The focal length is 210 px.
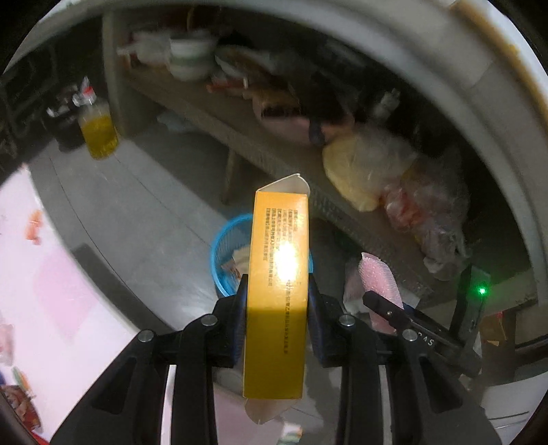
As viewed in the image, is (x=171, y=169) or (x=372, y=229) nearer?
(x=372, y=229)

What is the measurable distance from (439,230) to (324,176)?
316 millimetres

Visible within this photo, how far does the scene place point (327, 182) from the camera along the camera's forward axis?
18.08 inches

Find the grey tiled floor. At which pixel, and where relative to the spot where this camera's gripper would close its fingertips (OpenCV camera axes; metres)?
(137,212), offset (-0.479, -0.095, 0.493)

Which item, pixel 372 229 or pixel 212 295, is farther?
pixel 212 295

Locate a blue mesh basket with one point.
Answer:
(228, 250)

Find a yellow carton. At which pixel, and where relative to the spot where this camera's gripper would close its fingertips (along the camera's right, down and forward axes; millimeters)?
(277,291), offset (2, -5, -31)

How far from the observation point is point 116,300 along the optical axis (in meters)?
0.471

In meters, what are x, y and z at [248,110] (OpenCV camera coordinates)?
(-0.069, -0.318, 0.497)

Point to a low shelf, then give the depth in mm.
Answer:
(274, 151), 453 mm

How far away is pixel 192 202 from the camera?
2.321 ft

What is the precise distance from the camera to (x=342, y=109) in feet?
1.532

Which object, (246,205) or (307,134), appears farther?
(246,205)

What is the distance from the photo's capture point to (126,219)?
1.965 feet

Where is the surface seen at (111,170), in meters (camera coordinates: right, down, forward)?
(-0.680, -0.246, 0.661)

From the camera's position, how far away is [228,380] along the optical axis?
45.1 cm

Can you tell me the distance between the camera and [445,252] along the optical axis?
0.403 meters

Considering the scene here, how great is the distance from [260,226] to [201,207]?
2.151ft

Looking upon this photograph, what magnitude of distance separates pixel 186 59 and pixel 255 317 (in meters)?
0.677

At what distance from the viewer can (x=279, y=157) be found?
0.448 metres

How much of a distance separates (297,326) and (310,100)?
17.64 inches
